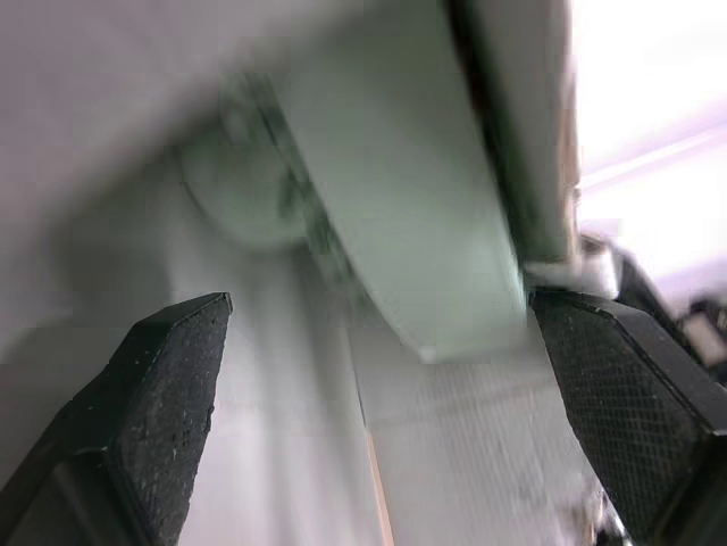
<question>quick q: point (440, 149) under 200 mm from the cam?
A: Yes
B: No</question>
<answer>A</answer>
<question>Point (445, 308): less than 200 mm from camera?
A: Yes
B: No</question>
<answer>A</answer>
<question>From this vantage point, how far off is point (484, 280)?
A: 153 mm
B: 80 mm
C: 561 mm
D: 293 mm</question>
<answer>B</answer>
